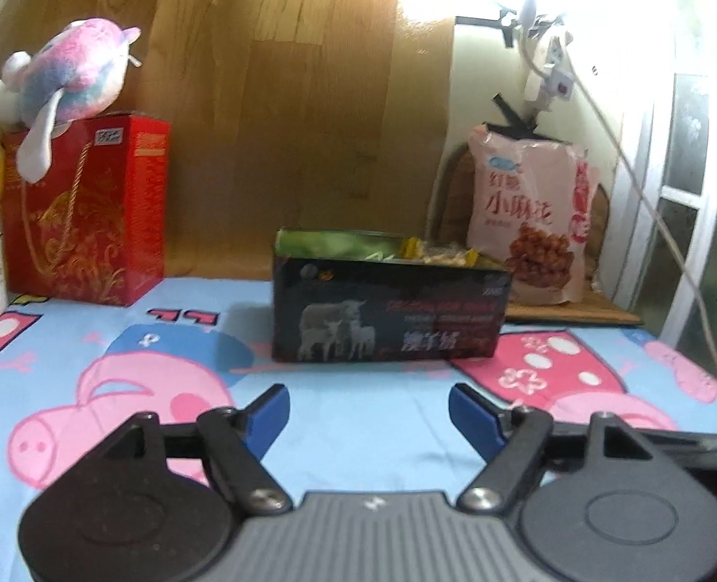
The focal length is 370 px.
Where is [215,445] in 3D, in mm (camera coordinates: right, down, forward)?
(-35, 36, 76)

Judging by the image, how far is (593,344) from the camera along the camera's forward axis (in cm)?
37.7

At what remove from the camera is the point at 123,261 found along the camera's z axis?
0.316 metres

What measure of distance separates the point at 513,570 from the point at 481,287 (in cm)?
27.5

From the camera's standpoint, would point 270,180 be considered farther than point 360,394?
Yes

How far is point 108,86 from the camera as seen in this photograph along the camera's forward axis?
28.9 cm

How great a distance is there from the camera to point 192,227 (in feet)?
1.472

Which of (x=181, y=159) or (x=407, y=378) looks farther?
(x=181, y=159)

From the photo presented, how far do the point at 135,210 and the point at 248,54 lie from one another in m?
0.242

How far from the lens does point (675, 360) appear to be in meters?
0.355

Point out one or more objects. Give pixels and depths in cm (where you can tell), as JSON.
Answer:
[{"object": "blue sheet", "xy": [376, 425], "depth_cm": 22.1}, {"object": "clear yellow-edged packet", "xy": [439, 254]}, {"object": "pink-and-blue plush toy", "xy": [68, 79]}, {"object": "large pink snack bag", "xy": [532, 215], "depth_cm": 44.8}, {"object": "dark open-topped box", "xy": [390, 313], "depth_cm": 28.4}, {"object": "red gift box", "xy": [88, 210], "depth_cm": 29.2}]

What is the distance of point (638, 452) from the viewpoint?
6.1 centimetres

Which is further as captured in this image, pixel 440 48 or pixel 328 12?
pixel 440 48

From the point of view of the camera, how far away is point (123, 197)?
0.973ft

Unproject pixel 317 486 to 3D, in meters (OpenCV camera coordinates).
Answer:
(-0.022, 0.101, 0.169)

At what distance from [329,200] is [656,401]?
18.16 inches

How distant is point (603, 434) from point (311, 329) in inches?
8.83

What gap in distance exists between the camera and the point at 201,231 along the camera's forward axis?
45.3 cm
